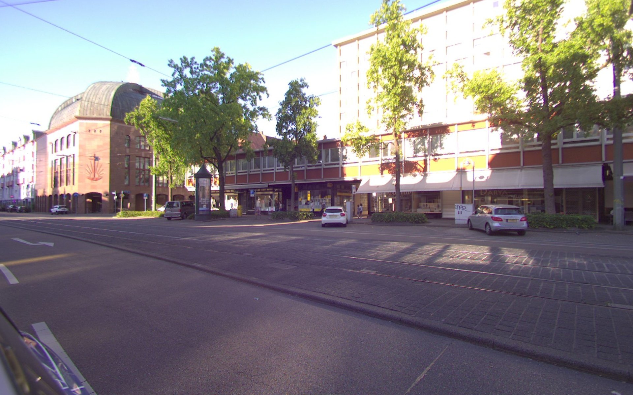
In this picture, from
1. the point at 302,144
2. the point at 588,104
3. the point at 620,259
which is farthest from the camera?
the point at 302,144

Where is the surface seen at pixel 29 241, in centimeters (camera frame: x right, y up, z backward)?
(-1150, -179, -1339)

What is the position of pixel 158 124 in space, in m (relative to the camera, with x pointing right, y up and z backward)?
(-18.17, 8.31, -39.06)

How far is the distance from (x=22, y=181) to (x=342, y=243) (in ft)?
323

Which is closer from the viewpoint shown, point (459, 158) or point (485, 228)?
point (485, 228)

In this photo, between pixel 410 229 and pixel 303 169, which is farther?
pixel 303 169

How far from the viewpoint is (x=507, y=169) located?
2454 centimetres

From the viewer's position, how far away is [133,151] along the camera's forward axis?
60358mm

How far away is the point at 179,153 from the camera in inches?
1491

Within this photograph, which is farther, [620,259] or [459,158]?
[459,158]

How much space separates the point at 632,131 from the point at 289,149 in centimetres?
2345

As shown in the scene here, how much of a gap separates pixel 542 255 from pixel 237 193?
3822cm

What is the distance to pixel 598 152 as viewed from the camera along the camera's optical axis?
2129 centimetres

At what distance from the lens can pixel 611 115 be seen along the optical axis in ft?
52.0

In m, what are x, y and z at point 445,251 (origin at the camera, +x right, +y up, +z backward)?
(3.86, -1.55, -9.47)

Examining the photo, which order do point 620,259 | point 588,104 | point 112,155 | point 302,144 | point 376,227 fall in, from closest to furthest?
point 620,259 → point 588,104 → point 376,227 → point 302,144 → point 112,155

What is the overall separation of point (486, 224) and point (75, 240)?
19468 mm

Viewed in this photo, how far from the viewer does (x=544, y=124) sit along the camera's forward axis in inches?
692

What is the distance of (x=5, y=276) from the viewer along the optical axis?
6.72 m

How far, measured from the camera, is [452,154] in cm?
2708

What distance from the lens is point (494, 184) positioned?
79.6 feet

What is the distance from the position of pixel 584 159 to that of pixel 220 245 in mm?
24010

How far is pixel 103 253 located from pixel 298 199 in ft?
114
